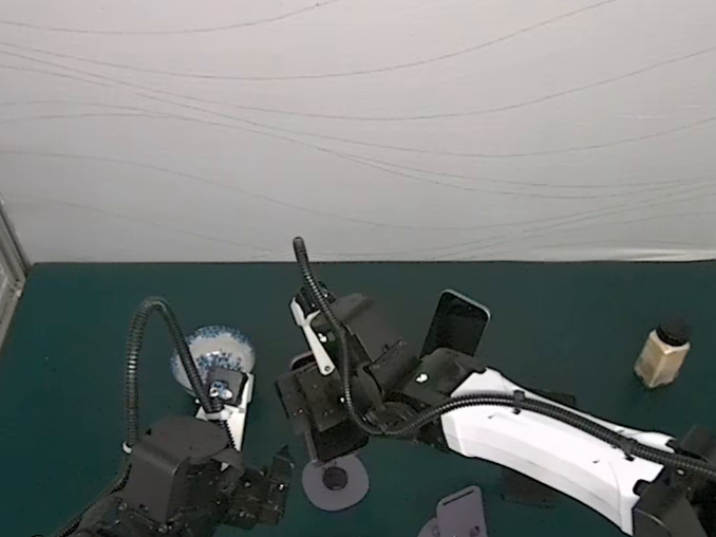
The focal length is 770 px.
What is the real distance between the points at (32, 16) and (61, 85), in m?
0.095
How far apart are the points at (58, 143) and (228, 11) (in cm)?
33.6
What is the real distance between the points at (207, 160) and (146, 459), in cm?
64.2
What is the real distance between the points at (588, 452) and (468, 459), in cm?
11.4
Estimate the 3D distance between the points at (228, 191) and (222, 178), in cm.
2.5
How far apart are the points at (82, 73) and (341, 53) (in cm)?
34.0
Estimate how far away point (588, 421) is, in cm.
58.1
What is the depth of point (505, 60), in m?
0.982
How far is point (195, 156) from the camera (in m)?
1.103
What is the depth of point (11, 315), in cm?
120.2
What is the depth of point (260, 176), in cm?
113.3
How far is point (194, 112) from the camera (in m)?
1.062
